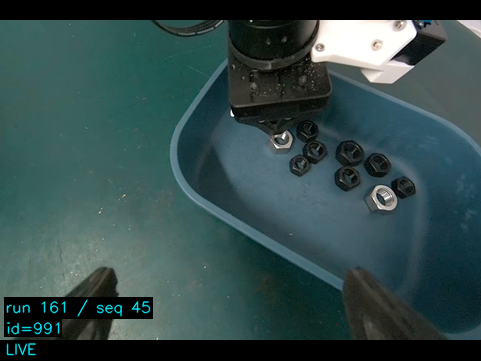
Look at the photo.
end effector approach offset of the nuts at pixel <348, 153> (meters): 0.17
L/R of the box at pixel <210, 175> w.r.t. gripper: left
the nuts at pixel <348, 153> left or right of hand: right
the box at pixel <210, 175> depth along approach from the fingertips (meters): 0.15
